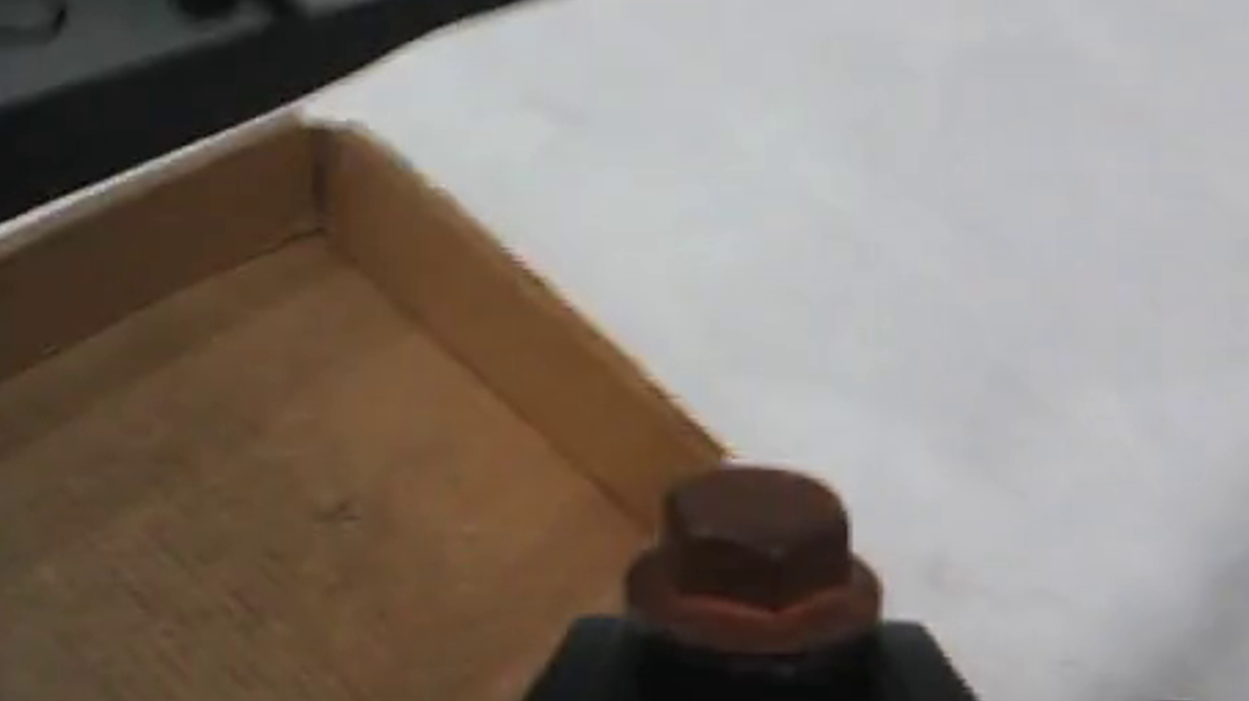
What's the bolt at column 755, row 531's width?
1.5 cm

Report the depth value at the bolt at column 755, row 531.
10.4 cm

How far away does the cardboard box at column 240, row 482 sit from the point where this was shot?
33.3 cm

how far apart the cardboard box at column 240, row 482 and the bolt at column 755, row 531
26.0 cm

